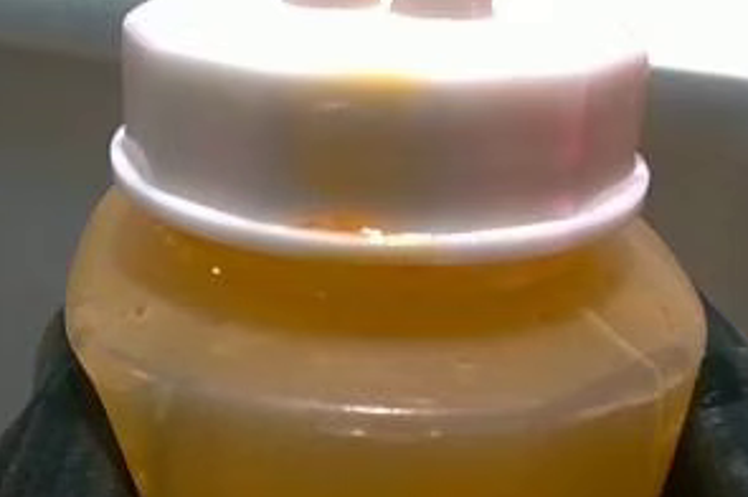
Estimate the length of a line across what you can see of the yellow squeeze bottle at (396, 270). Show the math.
Real size ≈ 4.3 cm
Edge pixels: (74, 270), (678, 270)
Size in the image = 678 - 74 = 604 px
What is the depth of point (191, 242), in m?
0.06
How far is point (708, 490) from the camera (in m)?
0.06
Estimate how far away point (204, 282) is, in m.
0.06
